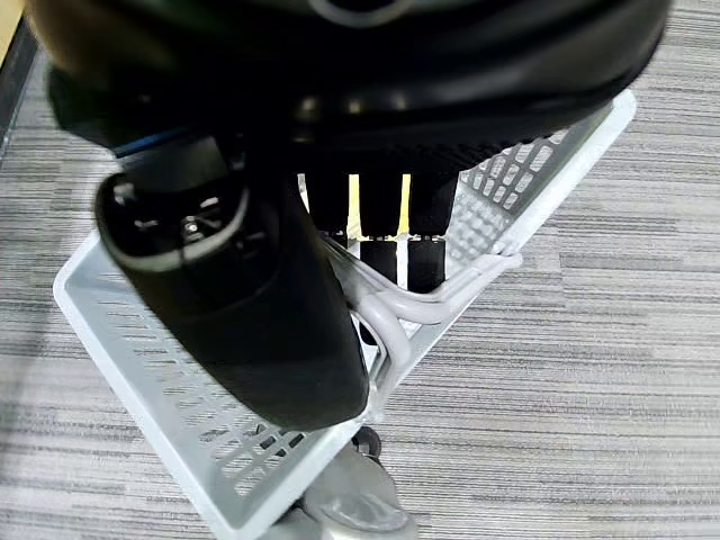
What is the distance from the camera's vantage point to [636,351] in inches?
22.94

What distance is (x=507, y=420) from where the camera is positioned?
55.8cm

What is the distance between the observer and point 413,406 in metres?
0.57

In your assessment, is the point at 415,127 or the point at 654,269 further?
the point at 654,269

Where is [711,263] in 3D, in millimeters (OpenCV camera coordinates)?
(654, -28, 620)

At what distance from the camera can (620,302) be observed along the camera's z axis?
23.84 inches

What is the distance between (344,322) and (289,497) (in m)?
0.19

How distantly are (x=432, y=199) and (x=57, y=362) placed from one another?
0.75 m

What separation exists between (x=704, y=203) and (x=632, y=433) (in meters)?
0.47

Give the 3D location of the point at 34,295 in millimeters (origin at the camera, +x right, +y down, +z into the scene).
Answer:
(-601, 30, 625)

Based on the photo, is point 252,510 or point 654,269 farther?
point 654,269

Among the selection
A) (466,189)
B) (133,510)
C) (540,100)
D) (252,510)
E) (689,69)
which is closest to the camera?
(540,100)

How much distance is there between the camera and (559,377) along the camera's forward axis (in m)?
0.57

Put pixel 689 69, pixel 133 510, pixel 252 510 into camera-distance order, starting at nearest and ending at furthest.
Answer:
pixel 252 510
pixel 133 510
pixel 689 69

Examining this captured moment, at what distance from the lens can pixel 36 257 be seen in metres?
0.65

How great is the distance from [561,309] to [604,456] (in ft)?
0.79

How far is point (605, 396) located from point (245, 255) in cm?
69.6

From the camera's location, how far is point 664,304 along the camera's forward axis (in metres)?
0.60

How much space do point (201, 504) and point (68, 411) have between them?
1.805 ft

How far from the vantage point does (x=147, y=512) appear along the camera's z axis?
535 millimetres

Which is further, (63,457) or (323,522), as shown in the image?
(63,457)

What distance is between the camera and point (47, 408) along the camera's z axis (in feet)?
1.89

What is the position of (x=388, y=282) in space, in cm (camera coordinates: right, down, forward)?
(0.9, 0.1, 10.5)
